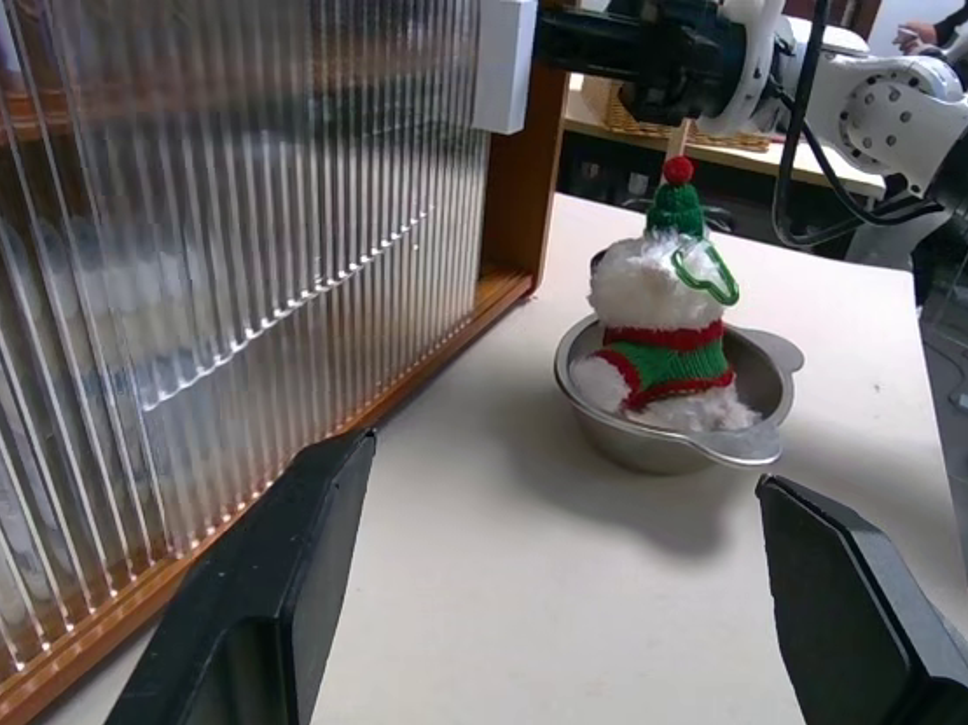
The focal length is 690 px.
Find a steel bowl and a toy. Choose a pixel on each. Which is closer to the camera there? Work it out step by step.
Steel bowl: at (766, 359), depth ~ 35.3 cm
Toy: at (661, 287), depth ~ 31.2 cm
Comparison: 31.2 < 35.3
Closer to the camera: toy
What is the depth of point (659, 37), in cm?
31.3
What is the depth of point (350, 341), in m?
0.286
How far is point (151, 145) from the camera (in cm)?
17.7
